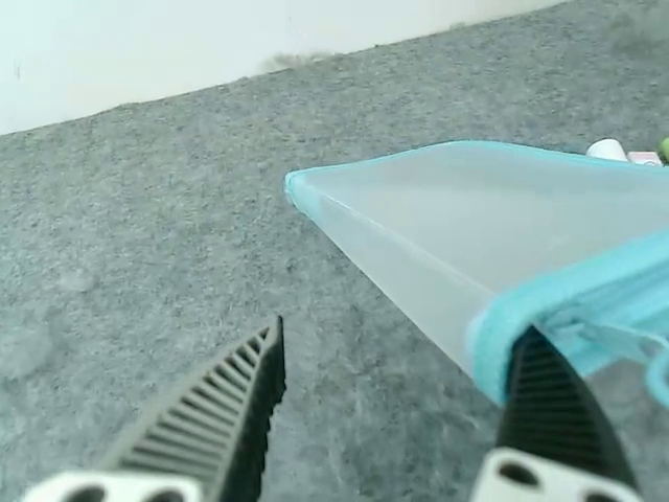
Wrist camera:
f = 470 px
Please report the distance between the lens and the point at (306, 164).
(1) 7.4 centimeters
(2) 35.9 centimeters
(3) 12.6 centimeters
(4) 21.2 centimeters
(2)
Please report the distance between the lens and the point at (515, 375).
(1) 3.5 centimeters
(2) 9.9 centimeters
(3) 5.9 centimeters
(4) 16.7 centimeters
(2)
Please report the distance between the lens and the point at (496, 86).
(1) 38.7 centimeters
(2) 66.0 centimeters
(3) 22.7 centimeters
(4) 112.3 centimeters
(1)
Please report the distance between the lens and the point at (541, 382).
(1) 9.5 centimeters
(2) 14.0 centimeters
(1)
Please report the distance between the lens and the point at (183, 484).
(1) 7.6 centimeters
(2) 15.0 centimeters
(1)
